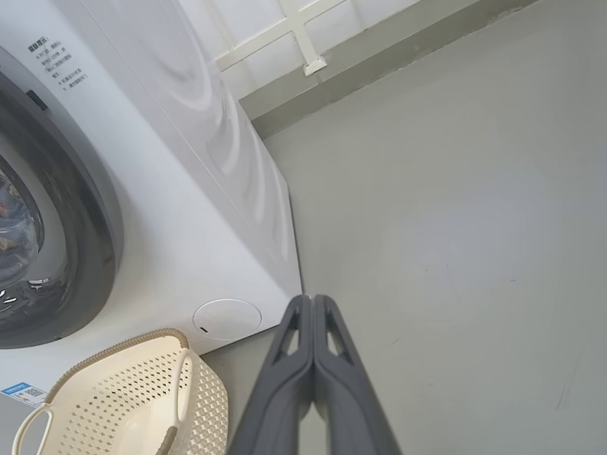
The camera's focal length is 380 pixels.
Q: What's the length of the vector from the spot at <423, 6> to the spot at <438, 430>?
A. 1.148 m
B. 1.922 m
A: A. 1.148 m
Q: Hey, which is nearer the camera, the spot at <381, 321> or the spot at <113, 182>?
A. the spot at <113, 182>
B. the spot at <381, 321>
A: A. the spot at <113, 182>
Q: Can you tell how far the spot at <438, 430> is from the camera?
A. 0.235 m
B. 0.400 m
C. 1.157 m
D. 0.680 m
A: B. 0.400 m
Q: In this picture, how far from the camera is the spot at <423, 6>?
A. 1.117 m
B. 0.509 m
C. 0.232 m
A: A. 1.117 m
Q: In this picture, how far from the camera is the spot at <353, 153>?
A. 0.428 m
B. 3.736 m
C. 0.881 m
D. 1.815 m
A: C. 0.881 m
